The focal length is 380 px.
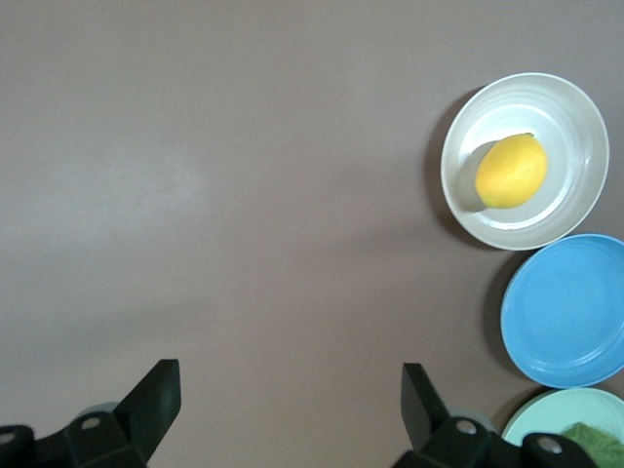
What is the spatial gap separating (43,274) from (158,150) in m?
0.197

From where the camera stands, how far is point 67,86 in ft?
1.327

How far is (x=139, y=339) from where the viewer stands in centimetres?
45.1

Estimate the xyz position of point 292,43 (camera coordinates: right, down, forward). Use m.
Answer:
(-0.024, -0.214, 0.413)

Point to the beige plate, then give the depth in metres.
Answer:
[575, 209], 0.441 metres

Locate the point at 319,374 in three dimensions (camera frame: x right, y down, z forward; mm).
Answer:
(5, 171, 473)

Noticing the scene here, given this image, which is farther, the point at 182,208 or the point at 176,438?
the point at 176,438

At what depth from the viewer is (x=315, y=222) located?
44.5cm

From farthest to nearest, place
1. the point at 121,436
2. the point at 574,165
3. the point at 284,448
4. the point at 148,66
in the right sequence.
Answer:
the point at 284,448
the point at 574,165
the point at 148,66
the point at 121,436

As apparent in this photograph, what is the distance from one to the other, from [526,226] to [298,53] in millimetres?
334

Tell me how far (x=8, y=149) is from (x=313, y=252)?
354 mm

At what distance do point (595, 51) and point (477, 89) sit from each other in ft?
0.479

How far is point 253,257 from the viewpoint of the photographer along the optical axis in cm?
44.6

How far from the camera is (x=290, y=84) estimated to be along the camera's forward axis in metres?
0.419

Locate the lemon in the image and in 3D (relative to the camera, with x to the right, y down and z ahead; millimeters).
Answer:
(510,172), at (202, -68, 388)

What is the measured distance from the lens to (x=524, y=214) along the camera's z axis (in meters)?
0.451

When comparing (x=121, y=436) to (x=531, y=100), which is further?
(x=531, y=100)

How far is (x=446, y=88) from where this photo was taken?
0.432 m

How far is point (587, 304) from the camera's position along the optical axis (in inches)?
18.85
